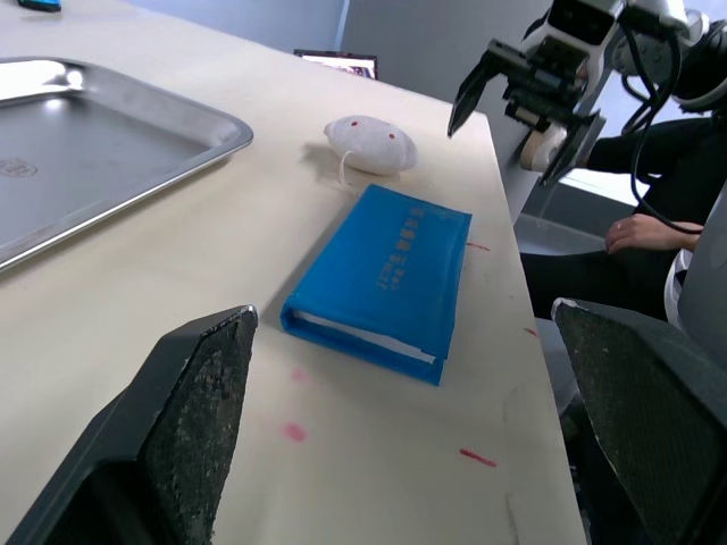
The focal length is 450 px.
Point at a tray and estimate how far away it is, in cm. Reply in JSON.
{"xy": [94, 139], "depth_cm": 35.2}
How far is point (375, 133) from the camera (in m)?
0.40
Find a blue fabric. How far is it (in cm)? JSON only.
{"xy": [384, 277], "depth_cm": 25.3}
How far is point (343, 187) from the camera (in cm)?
38.2
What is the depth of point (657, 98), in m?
0.36
